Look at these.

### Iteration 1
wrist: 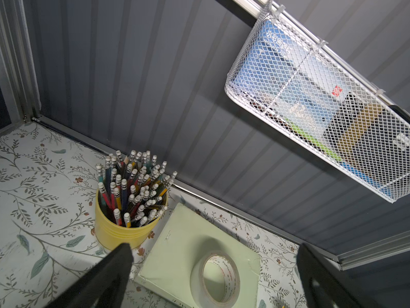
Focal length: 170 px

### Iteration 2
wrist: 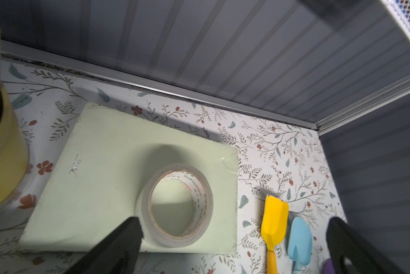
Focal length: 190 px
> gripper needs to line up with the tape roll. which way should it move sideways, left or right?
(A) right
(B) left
(B)
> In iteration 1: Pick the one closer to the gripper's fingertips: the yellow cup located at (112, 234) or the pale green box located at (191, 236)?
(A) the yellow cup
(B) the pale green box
(A)
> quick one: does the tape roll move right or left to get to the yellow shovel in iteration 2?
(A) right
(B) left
(A)
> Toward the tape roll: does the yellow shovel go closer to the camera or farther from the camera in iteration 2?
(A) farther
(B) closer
(B)
